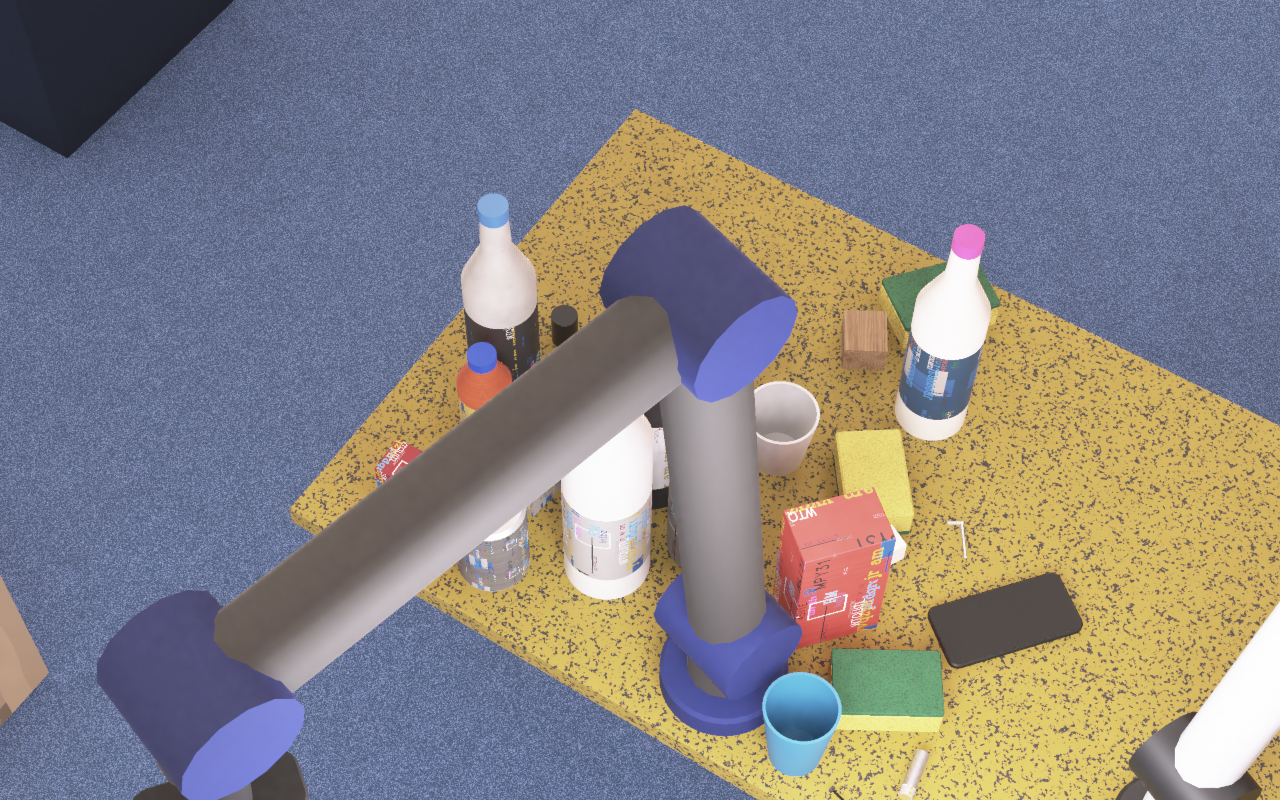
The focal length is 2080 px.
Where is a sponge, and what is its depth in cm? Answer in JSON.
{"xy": [888, 689], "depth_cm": 201.0}
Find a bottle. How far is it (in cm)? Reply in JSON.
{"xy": [610, 515], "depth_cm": 197.0}
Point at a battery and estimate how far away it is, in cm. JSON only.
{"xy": [913, 774], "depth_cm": 198.9}
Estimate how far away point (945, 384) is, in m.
2.131
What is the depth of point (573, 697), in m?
2.837
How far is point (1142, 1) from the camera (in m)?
3.583
